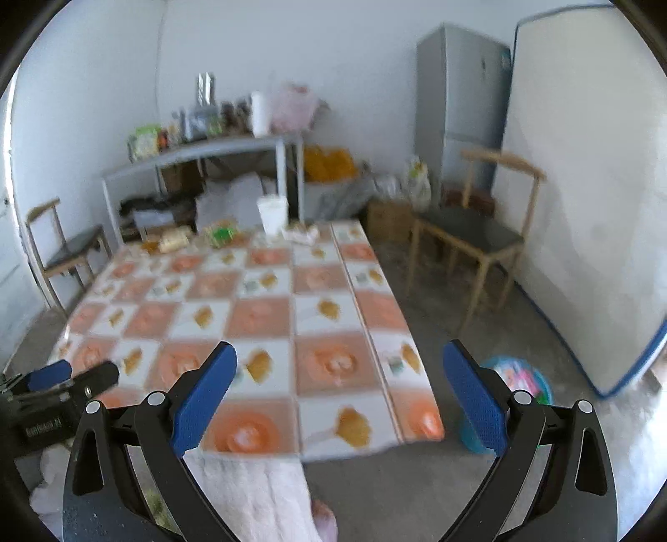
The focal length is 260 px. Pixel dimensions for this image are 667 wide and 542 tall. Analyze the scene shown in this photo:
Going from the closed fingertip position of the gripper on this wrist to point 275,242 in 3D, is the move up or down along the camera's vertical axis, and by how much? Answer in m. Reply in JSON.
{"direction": "up", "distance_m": 0.114}

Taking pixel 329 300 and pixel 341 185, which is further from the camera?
pixel 341 185

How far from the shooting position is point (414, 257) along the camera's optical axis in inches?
43.72

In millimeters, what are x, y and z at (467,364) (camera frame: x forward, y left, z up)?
(88, -50, -35)

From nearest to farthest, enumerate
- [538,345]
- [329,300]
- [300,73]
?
[329,300]
[538,345]
[300,73]

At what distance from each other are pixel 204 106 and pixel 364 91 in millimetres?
1434

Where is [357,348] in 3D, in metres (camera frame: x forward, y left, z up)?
(0.323, -0.022, -0.096)

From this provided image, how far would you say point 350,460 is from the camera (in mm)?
577

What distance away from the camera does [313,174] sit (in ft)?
5.768

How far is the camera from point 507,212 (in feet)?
4.467

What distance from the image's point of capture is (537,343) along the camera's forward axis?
0.893 meters

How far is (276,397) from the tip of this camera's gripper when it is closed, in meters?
0.175

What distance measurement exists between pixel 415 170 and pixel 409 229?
525 millimetres

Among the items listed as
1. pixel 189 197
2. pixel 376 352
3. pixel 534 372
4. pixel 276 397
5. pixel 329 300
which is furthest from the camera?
pixel 189 197

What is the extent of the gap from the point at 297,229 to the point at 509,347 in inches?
38.29

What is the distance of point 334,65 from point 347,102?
0.381 m

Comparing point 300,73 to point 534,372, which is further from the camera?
point 300,73

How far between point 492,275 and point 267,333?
4.794 feet

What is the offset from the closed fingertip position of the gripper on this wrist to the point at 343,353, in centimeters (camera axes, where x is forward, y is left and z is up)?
(18.6, -0.3, -6.4)

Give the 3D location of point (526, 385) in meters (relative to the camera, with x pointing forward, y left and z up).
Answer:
(0.517, -0.509, -0.301)

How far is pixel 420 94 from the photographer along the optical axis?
1.689 meters

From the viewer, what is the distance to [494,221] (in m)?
0.981

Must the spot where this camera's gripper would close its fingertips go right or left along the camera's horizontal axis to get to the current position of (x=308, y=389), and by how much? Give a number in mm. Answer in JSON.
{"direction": "left", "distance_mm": 37}

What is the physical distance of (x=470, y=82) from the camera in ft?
3.973

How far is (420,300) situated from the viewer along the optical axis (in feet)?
3.872

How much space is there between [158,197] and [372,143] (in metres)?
1.741

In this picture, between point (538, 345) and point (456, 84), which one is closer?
point (538, 345)
